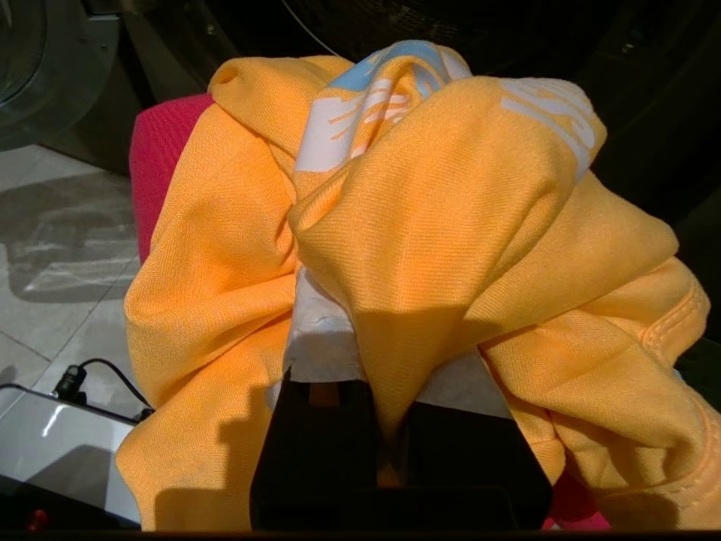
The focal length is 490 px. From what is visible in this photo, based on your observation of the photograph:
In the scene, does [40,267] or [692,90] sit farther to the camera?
[40,267]

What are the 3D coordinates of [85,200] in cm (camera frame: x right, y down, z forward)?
(-56.7, -14.5, 96.1)

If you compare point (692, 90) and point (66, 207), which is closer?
point (692, 90)

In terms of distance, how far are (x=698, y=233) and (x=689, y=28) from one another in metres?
0.22

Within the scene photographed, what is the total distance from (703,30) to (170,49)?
1.791 feet

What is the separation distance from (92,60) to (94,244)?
473 mm

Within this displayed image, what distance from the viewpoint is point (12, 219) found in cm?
92.9

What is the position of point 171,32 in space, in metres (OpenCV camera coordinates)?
(-0.233, -0.292, 0.579)

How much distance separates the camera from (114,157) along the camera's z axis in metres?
0.94

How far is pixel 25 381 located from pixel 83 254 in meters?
0.25

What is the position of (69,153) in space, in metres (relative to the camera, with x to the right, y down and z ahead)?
(-0.618, -0.248, 0.985)

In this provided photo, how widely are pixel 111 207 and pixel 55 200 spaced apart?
0.12 m

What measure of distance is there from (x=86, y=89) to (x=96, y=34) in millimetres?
79

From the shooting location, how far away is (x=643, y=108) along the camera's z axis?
442 millimetres

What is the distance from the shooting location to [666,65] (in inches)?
16.27

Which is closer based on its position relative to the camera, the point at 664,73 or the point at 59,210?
the point at 664,73

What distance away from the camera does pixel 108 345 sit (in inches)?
32.63

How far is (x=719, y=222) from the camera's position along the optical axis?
1.627 feet

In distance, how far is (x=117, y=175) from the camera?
990 millimetres

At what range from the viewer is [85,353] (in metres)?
0.82

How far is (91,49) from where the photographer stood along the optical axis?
52.7cm
